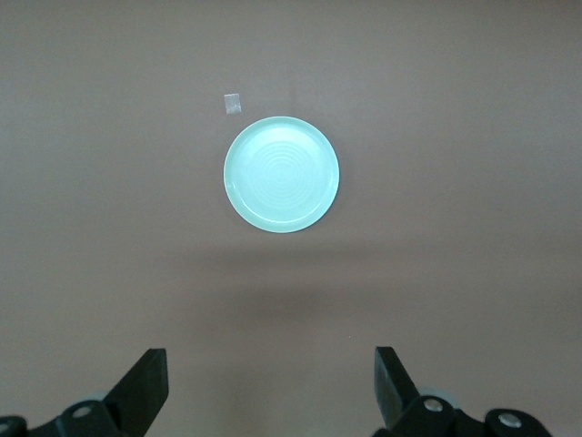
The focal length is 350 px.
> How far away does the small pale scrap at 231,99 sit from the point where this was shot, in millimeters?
~559mm
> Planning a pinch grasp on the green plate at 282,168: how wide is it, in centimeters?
~18.5cm
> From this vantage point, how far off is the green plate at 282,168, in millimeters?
~574mm
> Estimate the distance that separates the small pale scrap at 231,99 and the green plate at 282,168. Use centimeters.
~13.6cm
